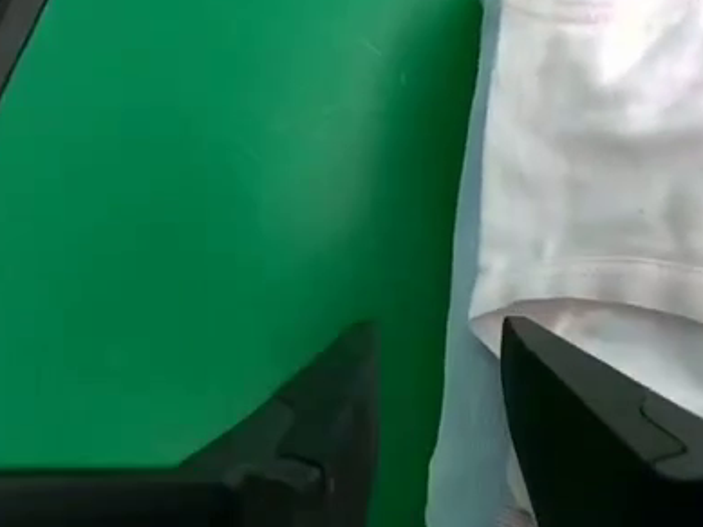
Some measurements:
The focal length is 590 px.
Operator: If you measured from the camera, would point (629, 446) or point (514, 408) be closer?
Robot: Point (629, 446)
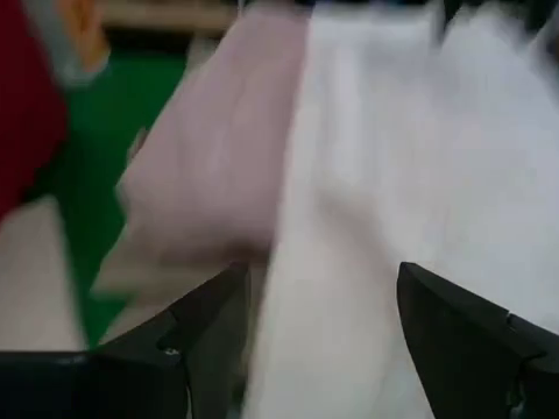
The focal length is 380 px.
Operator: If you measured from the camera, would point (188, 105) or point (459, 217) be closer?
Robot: Point (459, 217)
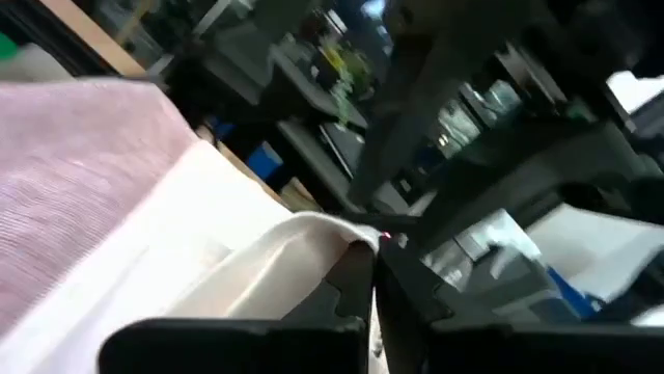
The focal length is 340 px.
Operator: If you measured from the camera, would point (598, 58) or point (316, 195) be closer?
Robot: Point (598, 58)
